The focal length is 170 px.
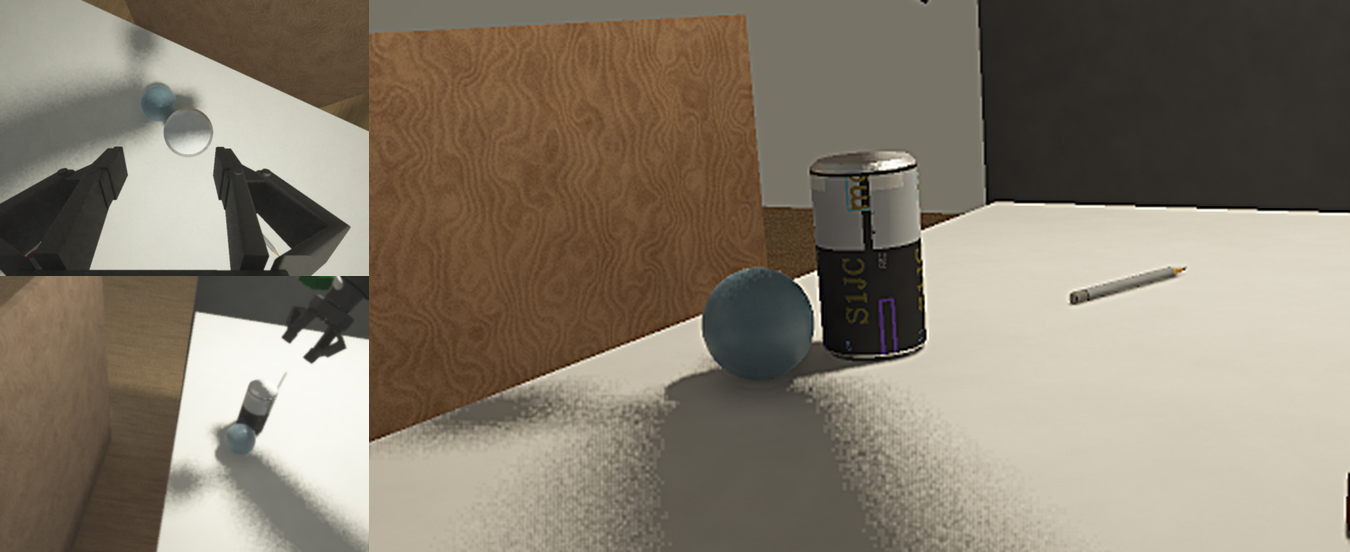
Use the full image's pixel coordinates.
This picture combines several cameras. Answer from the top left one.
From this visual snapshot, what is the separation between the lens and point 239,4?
58.0 centimetres

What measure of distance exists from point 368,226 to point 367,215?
0.069 ft

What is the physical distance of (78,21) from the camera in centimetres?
36.6

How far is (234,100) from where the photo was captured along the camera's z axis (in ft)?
1.12

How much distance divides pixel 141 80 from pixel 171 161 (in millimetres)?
182

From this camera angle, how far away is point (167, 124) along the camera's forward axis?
8.63 inches

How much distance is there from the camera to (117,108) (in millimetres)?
349

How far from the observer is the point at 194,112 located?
0.22 m

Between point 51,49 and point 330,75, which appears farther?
point 330,75

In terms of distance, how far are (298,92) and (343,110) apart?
1.680 feet

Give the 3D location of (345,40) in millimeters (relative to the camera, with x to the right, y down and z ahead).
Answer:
(508, -309, 529)

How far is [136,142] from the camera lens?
0.34 metres

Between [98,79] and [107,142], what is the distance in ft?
0.45

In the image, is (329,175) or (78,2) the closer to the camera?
(329,175)

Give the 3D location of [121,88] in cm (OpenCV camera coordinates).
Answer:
(-13.3, -10.4, 35.2)

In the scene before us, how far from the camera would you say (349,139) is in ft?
1.08
